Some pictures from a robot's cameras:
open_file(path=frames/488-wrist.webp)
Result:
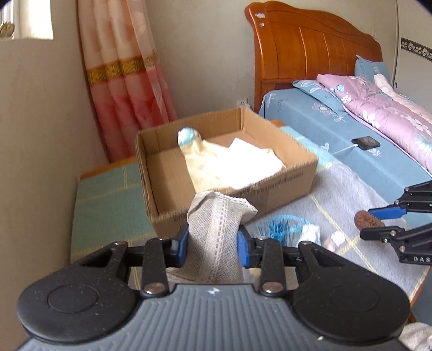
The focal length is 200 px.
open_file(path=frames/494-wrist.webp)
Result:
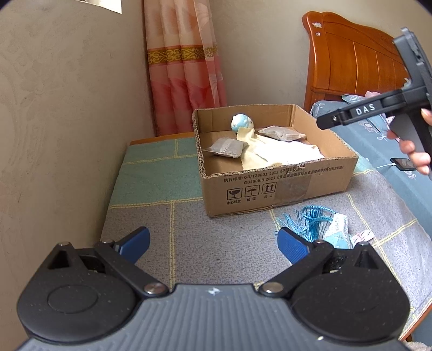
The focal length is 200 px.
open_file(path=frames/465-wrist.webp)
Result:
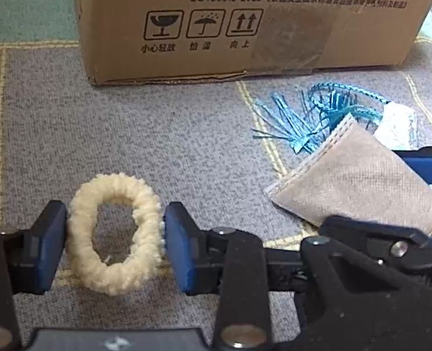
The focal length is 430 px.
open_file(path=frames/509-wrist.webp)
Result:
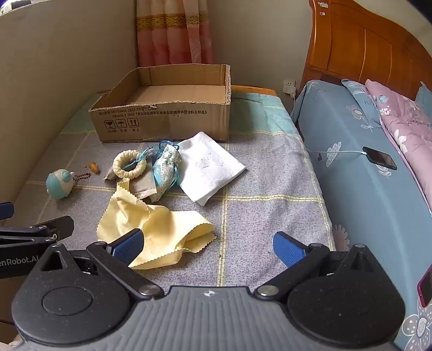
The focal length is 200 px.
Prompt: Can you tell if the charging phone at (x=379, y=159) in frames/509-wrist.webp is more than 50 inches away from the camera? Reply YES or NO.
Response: NO.

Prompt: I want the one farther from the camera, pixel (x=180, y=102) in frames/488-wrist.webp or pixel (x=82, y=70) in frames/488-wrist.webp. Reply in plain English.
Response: Pixel (x=180, y=102) in frames/488-wrist.webp lies farther out.

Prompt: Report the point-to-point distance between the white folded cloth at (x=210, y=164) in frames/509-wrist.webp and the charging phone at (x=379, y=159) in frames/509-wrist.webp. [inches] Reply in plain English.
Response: 24.6 inches or so.

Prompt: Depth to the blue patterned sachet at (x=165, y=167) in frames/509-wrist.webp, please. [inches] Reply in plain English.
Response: Approximately 10.2 inches.

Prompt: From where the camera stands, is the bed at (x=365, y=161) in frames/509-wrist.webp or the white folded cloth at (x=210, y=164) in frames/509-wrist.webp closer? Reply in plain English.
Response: Should be the white folded cloth.

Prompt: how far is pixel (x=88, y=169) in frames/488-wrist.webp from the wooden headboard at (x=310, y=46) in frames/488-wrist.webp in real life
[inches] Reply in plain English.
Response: Best guess: 56.6 inches.

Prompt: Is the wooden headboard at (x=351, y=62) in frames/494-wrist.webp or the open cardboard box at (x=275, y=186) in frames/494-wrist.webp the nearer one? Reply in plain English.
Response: That would be the open cardboard box.

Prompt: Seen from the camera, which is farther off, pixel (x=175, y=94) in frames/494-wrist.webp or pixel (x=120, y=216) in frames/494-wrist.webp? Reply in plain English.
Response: Pixel (x=175, y=94) in frames/494-wrist.webp lies farther out.

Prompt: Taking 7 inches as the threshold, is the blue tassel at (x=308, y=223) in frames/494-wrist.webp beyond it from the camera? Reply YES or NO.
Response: YES.

